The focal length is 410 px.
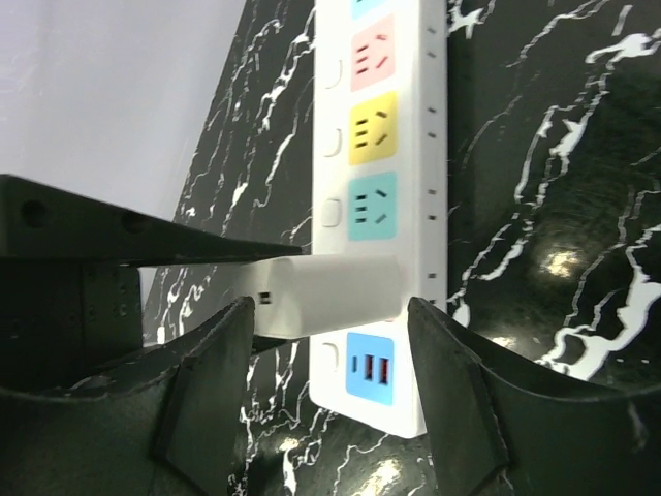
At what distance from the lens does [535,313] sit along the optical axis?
0.180 meters

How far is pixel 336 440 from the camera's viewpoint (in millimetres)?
269

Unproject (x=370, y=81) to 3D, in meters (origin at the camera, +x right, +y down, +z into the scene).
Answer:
(0.019, -0.092, 0.218)

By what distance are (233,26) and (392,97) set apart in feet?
0.887

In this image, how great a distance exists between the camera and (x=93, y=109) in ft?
1.386

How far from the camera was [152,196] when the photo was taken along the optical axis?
20.46 inches

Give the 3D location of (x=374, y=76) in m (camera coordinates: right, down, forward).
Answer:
(0.021, -0.094, 0.215)

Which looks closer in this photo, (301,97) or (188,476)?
(188,476)

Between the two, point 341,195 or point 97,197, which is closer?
point 341,195

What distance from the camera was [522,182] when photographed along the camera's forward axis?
0.612 ft

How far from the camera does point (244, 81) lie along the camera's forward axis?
375 mm

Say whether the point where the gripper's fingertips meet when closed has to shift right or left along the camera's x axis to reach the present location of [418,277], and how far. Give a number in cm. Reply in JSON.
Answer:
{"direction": "right", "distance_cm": 4.2}

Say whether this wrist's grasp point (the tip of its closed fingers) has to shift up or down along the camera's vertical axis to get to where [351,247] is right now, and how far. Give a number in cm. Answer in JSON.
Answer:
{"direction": "up", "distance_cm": 2.2}

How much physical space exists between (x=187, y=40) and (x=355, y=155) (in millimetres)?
313

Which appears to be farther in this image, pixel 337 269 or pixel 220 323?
pixel 337 269

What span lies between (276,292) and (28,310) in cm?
8.0

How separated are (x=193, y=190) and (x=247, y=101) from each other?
0.127 metres

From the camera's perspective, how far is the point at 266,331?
166mm

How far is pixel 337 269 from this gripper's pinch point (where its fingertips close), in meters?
0.022

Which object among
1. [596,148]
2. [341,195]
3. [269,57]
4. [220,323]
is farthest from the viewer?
[269,57]

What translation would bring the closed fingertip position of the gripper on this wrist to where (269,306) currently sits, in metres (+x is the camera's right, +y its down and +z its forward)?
(-0.025, 0.003, 0.016)

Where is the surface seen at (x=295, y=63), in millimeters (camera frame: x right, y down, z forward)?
(-31, -149, 318)

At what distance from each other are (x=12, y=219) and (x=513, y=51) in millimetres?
210

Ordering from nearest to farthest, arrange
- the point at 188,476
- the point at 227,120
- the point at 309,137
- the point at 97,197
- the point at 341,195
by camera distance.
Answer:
the point at 188,476 < the point at 341,195 < the point at 309,137 < the point at 227,120 < the point at 97,197

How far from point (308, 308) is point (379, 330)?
6.3 cm

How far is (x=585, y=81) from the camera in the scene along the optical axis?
0.555 ft

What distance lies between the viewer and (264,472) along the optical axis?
0.328 m
